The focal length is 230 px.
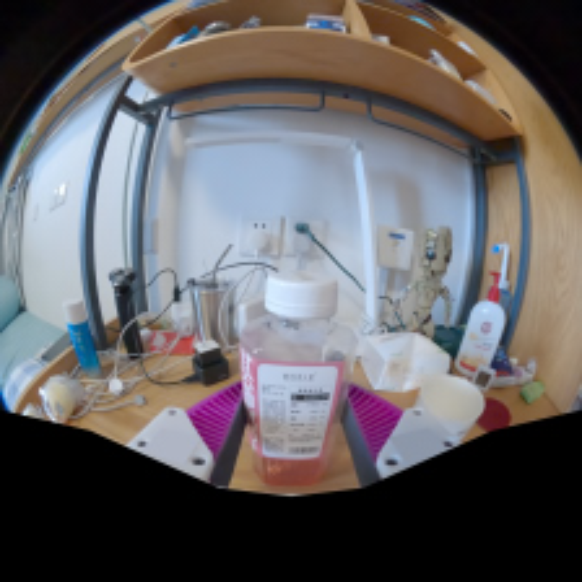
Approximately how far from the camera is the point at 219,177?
1.380ft

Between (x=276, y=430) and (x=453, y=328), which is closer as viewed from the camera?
(x=276, y=430)

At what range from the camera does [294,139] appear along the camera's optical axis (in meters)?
0.325

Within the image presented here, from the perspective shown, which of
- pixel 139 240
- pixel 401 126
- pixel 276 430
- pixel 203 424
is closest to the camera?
pixel 203 424

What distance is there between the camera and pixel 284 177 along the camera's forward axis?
42.5cm

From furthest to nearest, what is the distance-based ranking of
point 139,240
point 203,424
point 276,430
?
point 139,240, point 276,430, point 203,424

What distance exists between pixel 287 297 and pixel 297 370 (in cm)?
3.4

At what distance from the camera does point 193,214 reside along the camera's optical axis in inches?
17.22

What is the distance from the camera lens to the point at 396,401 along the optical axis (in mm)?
268

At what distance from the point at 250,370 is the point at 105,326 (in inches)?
16.91

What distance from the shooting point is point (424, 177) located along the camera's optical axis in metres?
0.425

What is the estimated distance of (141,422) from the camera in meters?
0.193

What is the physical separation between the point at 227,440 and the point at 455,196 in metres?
0.655

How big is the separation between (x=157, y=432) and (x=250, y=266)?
0.410 metres

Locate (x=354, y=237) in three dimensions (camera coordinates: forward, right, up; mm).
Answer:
(459, 133, 111)

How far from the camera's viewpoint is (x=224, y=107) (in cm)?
27.9

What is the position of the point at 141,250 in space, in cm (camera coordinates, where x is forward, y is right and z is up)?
(42.8, -34.0, 8.9)

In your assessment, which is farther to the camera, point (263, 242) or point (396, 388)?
point (263, 242)

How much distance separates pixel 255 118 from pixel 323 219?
0.280 metres

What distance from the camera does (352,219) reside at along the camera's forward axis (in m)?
0.450

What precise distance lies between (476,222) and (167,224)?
765 millimetres

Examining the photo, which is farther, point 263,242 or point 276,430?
point 263,242

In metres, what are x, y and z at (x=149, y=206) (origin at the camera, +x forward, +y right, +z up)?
(0.425, -0.330, 0.194)
